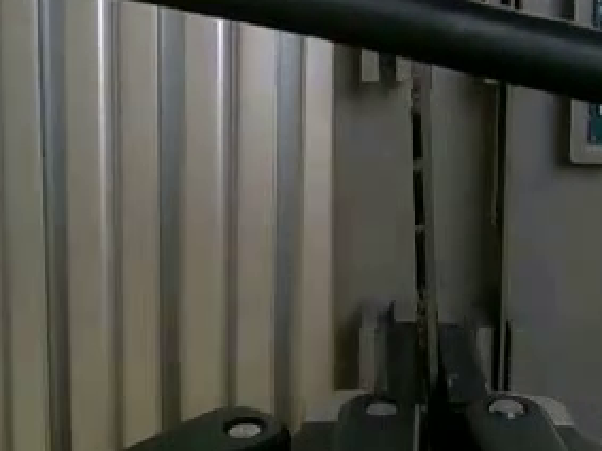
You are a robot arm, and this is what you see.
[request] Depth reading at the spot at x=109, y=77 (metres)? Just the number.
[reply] 0.280
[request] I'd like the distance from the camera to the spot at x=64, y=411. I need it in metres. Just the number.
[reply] 0.310
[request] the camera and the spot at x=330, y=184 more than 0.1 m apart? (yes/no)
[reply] Yes
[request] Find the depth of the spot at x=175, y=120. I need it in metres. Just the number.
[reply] 0.282
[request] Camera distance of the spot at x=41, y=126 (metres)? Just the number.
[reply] 0.286
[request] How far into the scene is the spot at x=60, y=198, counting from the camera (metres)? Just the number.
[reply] 0.292
